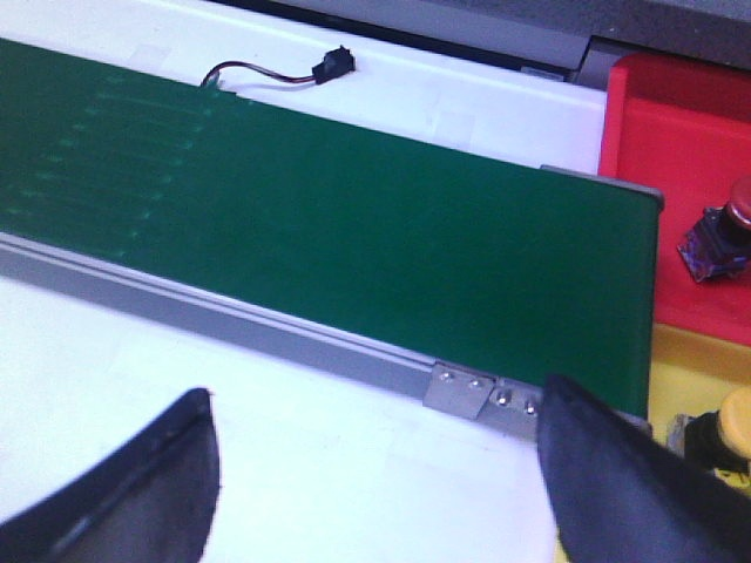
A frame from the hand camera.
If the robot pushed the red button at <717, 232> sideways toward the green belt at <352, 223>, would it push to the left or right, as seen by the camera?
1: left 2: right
1: left
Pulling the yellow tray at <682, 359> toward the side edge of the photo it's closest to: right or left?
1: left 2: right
2: right
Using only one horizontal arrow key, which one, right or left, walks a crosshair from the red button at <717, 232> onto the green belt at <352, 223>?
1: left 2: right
1: left
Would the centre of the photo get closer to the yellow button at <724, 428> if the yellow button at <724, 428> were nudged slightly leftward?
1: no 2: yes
2: yes
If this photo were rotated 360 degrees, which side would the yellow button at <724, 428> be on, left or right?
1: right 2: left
1: right
